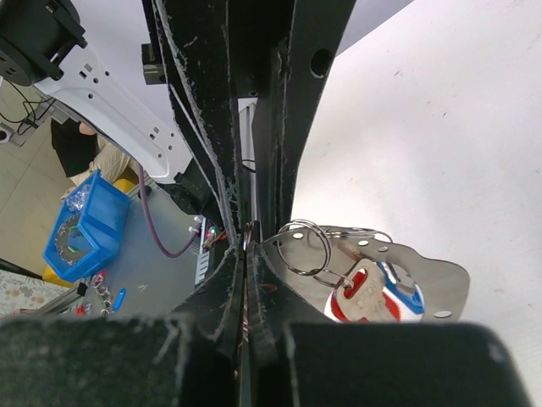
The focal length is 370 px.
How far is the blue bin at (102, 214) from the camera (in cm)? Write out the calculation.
Real span: about 26.1 cm
Edges: (69, 282), (108, 181)
Span in the image = sqrt((108 - 69)^2 + (282 - 181)^2) = 108 px
Distance from the camera = focal length * real span / span in the image = 370 * 26.1 / 108 = 89.4 cm
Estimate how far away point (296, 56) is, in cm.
11.9
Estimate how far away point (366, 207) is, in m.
0.443
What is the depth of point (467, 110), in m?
0.422
